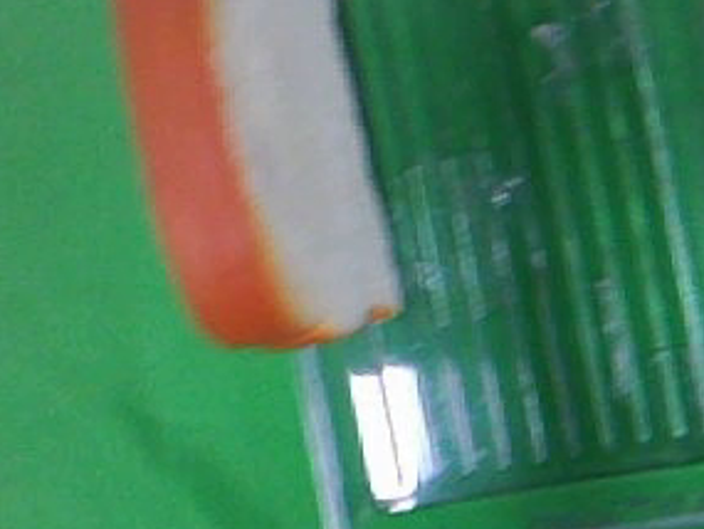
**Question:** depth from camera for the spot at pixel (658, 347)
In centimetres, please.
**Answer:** 37.1

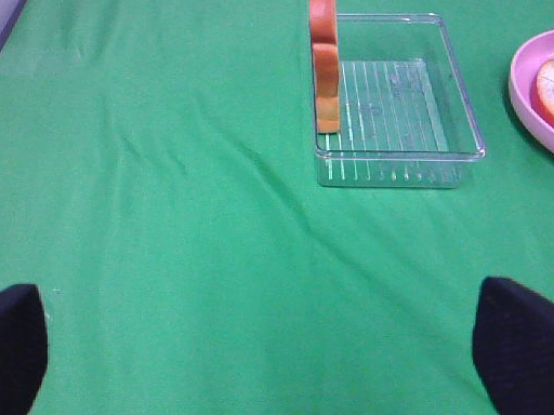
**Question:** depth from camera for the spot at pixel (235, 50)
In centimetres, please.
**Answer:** 56.7

